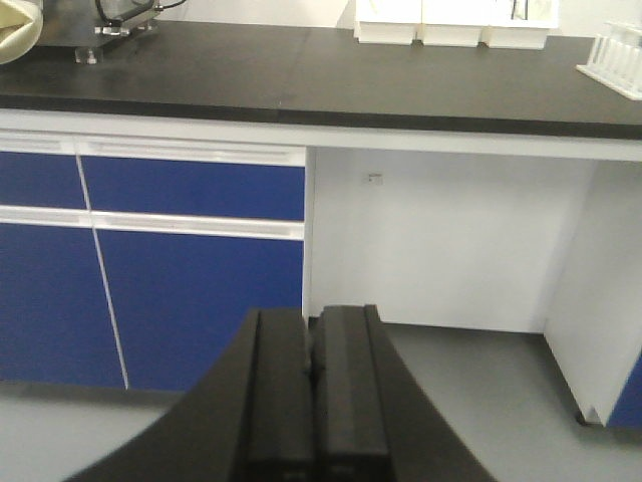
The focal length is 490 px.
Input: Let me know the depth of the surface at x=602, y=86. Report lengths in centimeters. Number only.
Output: 91.7
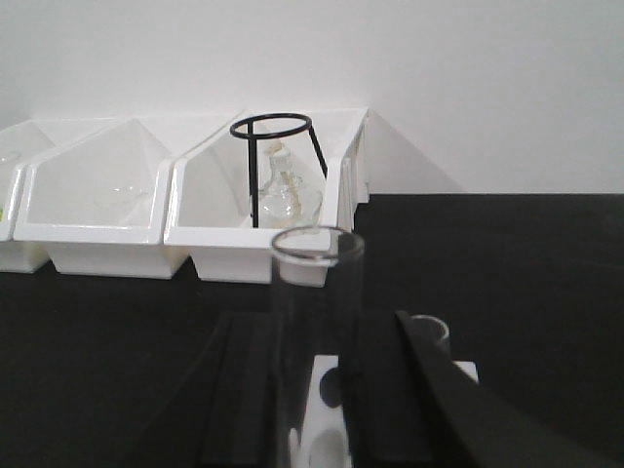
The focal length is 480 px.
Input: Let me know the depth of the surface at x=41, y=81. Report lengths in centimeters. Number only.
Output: 64.5
